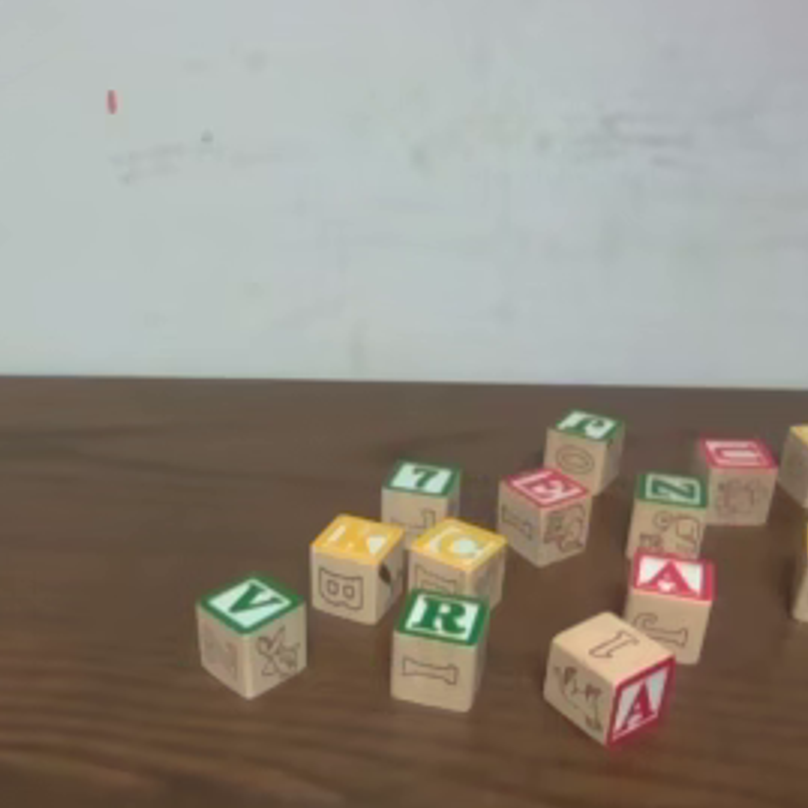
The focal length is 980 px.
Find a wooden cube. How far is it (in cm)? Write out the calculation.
Location: (250, 620)
Opposite edges: (228, 584), (278, 684)
Span in pixels = √((278 - 228)² + (684 - 584)²) = 112 px
Actual span ≈ 4.1 cm
Depth = focal length · actual span / span in pixels = 980 · 4.1 / 112 = 35.9 cm
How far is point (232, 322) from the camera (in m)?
0.610
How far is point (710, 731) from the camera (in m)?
0.338
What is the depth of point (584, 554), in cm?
43.5
